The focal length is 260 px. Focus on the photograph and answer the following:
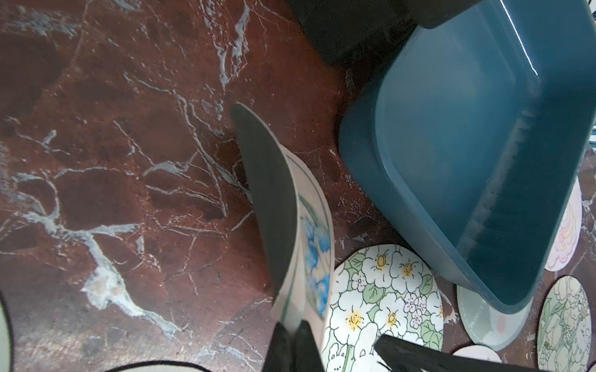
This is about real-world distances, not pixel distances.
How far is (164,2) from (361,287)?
0.270 metres

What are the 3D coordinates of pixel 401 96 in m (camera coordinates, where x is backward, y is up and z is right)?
(-0.269, 0.086, 0.106)

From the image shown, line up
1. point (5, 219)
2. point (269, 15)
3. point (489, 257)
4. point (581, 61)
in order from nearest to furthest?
point (5, 219) < point (269, 15) < point (489, 257) < point (581, 61)

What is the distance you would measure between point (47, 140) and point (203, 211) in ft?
0.322

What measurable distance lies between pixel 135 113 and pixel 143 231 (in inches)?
2.90

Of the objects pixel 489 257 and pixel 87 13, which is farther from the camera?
pixel 489 257

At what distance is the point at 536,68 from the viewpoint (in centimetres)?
37.1

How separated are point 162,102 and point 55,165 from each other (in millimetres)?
72

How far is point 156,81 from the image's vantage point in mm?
178

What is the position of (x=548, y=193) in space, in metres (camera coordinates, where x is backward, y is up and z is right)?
(-0.298, -0.007, 0.278)

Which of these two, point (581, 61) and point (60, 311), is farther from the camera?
point (581, 61)

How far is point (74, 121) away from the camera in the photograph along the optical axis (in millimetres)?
157

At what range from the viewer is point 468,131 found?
318mm

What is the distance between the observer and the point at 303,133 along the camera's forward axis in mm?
228

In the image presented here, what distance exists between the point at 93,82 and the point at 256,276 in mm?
167

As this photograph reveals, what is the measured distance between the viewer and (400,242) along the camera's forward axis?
0.279 m

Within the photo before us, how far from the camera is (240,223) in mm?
203

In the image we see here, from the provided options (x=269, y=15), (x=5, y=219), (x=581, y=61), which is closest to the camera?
(x=5, y=219)

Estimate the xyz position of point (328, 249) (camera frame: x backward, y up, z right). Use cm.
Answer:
(-22.6, -5.1, 2.6)

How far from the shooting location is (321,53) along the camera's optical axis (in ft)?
0.744

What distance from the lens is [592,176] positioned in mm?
491

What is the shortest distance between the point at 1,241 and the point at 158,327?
10.0 centimetres

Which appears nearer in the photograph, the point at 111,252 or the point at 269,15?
the point at 111,252
